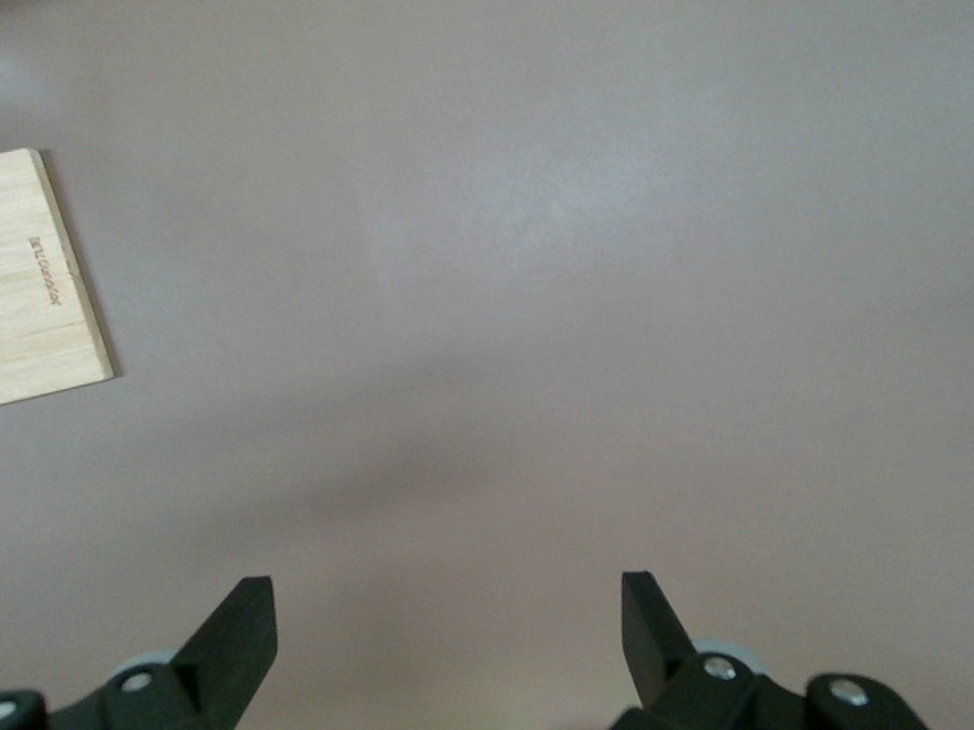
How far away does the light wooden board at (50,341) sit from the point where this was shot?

600 millimeters

